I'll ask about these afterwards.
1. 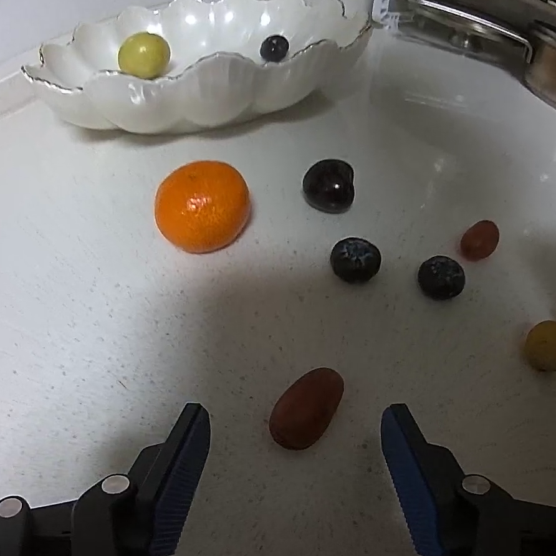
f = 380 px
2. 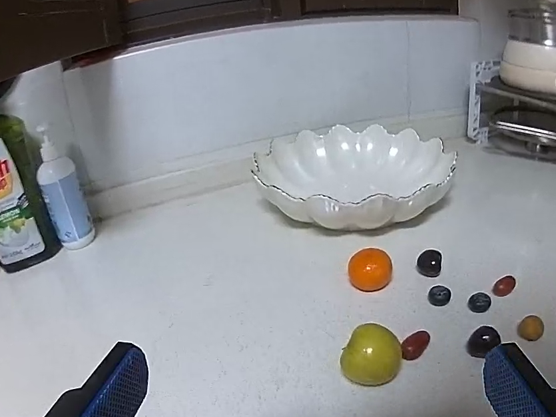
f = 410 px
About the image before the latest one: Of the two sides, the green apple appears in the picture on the left.
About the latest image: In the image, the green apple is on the right.
